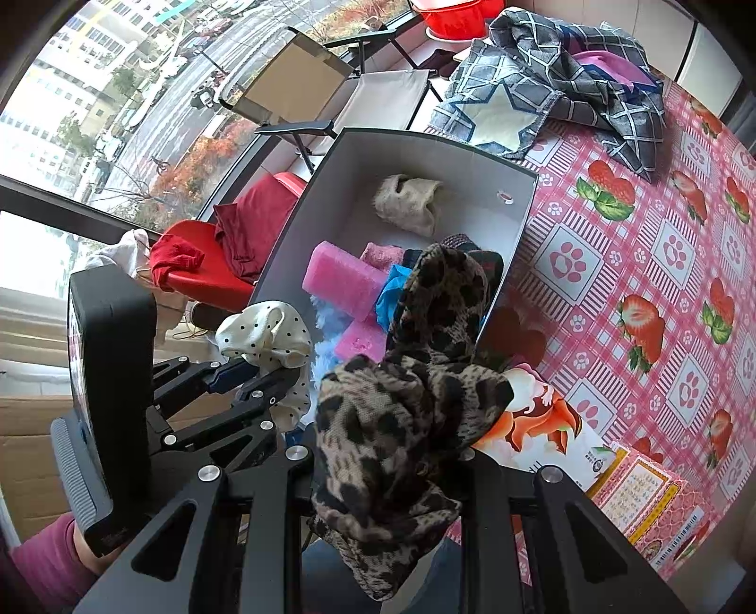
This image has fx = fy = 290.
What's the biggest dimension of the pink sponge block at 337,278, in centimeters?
6.7 centimeters
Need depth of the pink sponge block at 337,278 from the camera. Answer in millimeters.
247 millimeters
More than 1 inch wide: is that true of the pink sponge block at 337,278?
yes
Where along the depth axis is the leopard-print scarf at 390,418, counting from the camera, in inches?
2.4 inches
